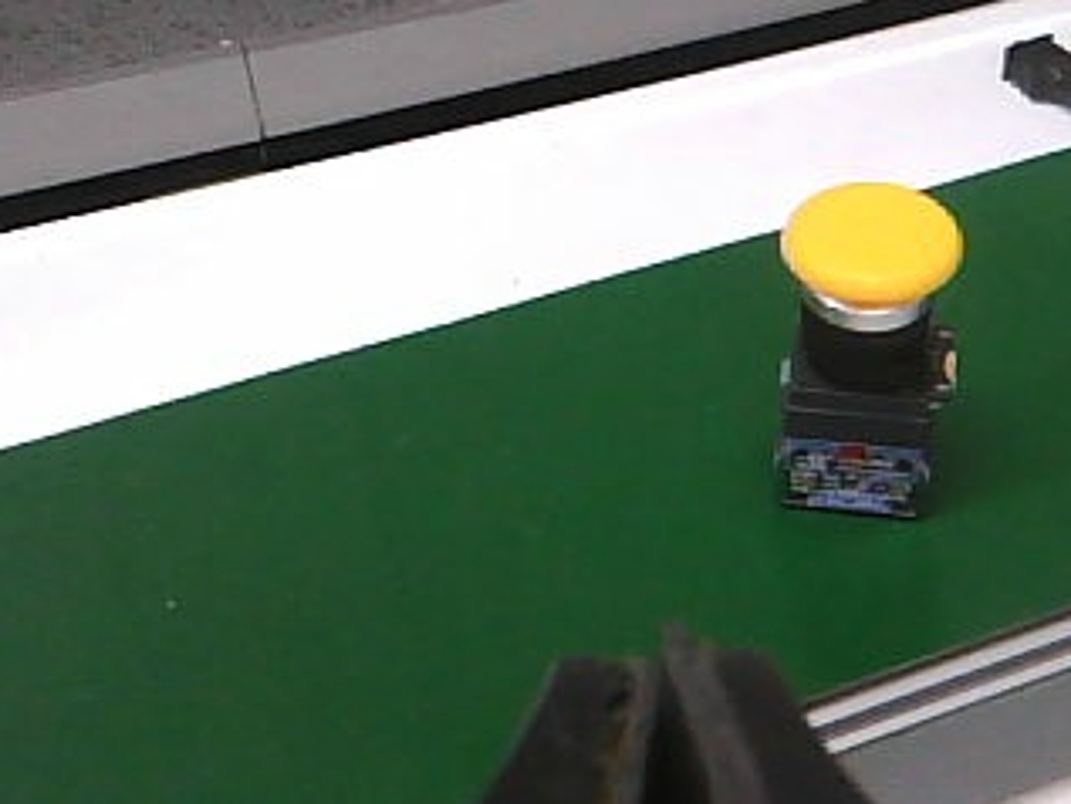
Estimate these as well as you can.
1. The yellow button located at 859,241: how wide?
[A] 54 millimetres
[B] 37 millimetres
B
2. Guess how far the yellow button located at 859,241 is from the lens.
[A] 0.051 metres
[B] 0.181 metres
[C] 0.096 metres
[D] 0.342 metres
D
